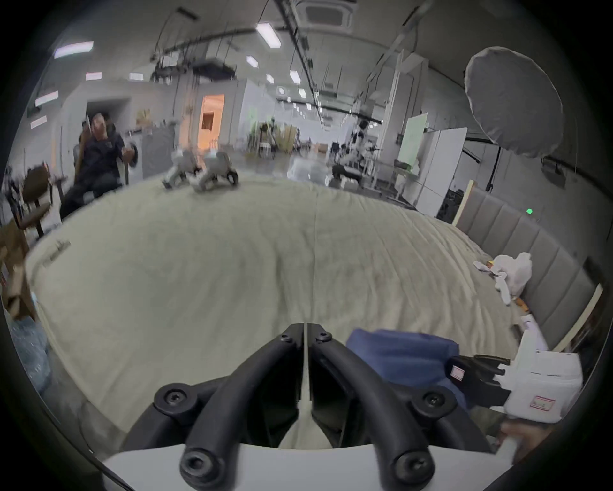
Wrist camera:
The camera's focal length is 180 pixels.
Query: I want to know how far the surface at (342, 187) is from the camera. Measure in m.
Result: From the lens, the surface at (342, 187) is about 3.352 m away.
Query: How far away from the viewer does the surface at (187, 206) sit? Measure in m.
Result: Measured from the camera, the surface at (187, 206) is 0.481 m away.
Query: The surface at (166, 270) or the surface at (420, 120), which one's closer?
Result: Comparing the surface at (420, 120) with the surface at (166, 270), the nearer to the camera is the surface at (166, 270).
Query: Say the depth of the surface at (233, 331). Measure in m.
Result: In this image, the depth of the surface at (233, 331) is roughly 0.209 m.
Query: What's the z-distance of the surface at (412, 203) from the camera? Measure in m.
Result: Seen from the camera, the surface at (412, 203) lies at a depth of 3.322 m.
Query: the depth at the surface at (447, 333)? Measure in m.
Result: The surface at (447, 333) has a depth from the camera of 0.264 m.
